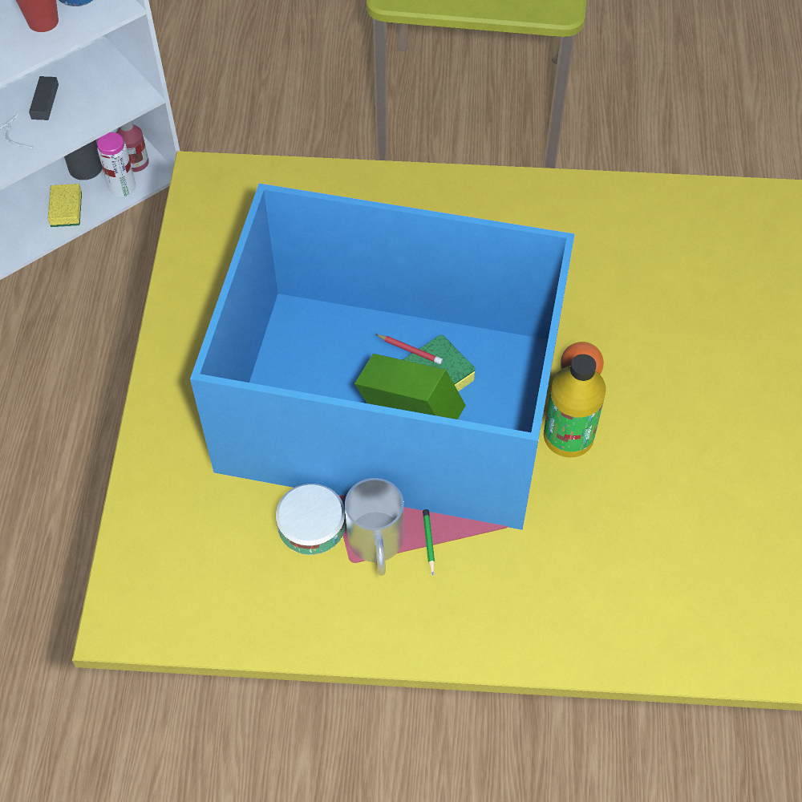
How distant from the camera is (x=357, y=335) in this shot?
178.4 centimetres

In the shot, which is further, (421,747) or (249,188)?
(421,747)

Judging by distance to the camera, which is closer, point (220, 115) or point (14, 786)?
point (14, 786)

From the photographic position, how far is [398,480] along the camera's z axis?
62.55 inches

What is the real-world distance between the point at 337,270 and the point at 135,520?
42.3cm

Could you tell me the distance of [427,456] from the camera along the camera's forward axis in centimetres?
152.5

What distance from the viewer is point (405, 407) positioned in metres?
1.610

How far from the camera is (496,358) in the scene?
1.763 meters

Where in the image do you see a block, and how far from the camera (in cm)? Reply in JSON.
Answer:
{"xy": [409, 387], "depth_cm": 158.8}

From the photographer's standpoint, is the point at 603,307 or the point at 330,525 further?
the point at 603,307

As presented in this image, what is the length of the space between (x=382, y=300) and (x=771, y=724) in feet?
3.635

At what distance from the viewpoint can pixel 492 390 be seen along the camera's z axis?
173.6 centimetres

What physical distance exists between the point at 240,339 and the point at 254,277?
0.084m

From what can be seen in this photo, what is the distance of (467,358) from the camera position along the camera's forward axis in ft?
5.787

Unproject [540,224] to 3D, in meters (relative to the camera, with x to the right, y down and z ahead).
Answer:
(0.203, -0.256, 1.891)

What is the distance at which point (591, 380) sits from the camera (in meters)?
1.573

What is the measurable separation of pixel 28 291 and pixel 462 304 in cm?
137.9

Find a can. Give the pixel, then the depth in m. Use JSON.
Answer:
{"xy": [310, 519], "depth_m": 1.596}

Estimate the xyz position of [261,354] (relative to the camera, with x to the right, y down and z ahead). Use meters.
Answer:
(-0.188, -0.062, 1.767)
